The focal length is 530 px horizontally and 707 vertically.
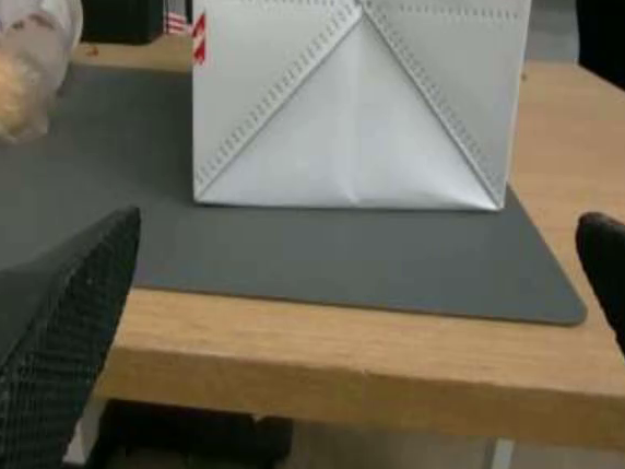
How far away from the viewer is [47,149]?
37.0 centimetres

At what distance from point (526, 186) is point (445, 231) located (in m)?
0.09

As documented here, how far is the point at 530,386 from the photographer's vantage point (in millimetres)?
186

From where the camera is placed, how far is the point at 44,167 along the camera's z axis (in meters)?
0.34

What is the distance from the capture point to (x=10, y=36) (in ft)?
1.48

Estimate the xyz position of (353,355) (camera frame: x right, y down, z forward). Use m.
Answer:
(0.015, 0.034, 0.198)

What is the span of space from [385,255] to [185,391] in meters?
0.11

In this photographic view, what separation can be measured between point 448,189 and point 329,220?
0.236 ft

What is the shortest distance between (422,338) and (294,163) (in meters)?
0.12

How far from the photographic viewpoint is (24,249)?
26.0cm

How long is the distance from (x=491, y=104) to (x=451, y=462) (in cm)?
105.2

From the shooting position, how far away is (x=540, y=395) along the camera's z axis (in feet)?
0.61

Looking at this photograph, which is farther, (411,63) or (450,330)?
(411,63)

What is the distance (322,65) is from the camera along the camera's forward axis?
0.948ft

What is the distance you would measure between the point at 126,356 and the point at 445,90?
0.20m

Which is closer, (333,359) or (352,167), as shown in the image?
(333,359)

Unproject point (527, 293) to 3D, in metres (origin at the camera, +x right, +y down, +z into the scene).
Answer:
(0.095, 0.020, 0.235)

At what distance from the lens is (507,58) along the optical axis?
0.955ft

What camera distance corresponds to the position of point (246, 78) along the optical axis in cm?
28.7

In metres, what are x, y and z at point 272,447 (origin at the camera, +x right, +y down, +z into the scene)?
(-0.084, 0.339, 1.139)

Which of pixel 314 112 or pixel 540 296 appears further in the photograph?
pixel 314 112
